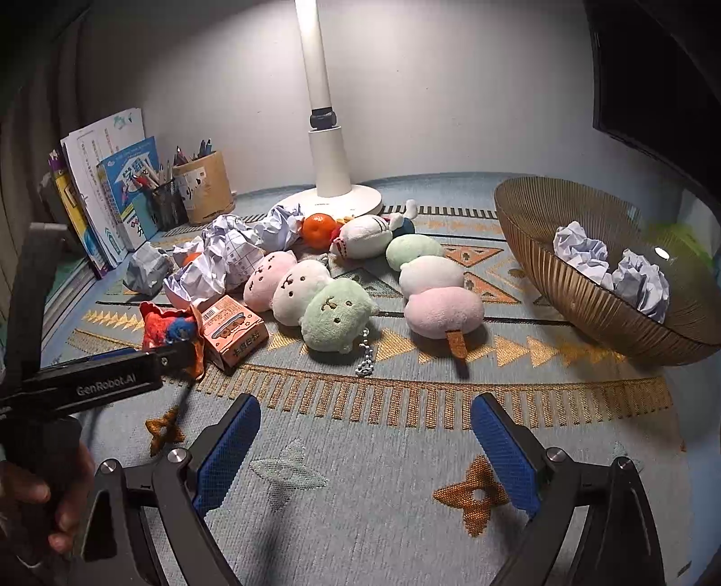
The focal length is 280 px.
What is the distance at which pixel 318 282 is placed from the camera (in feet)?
0.63

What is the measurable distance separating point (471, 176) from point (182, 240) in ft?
1.60

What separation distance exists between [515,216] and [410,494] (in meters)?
0.26

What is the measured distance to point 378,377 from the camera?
17.1 centimetres

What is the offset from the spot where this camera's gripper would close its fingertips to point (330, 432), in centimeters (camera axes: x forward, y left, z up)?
(1.7, 2.0, -2.7)

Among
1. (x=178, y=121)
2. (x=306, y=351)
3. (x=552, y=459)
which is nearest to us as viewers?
(x=552, y=459)

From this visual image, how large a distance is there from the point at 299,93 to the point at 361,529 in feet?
1.70

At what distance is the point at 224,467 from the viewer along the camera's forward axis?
0.238 ft

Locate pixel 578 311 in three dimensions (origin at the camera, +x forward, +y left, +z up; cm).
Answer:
(13.3, -13.1, 0.5)

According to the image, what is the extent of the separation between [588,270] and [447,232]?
6.78 inches

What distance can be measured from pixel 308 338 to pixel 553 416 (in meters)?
0.17

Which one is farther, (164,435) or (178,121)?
(178,121)

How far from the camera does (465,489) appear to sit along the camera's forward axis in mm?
114

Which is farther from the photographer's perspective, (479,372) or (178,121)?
(178,121)

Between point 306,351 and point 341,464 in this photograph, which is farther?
point 306,351

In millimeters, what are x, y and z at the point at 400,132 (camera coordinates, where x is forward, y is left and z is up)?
(354, -56, 286)

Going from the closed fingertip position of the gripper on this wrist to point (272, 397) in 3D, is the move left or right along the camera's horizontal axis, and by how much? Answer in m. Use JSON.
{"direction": "left", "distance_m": 0.059}

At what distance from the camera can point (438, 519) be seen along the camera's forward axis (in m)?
0.10

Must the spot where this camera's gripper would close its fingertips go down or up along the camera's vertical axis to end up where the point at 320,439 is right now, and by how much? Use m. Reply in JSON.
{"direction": "down", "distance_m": 0.031}

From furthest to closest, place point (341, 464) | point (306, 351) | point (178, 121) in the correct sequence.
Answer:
point (178, 121) > point (306, 351) > point (341, 464)

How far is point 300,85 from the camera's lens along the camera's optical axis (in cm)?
31.4

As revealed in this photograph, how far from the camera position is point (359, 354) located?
7.28 inches

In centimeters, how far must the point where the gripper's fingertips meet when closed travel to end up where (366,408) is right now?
3.1

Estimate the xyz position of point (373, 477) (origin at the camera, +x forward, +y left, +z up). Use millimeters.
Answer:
(126, -5, -81)

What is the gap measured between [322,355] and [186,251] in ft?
0.71

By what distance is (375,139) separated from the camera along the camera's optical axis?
0.37 metres

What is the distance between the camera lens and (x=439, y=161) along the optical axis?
37.5cm
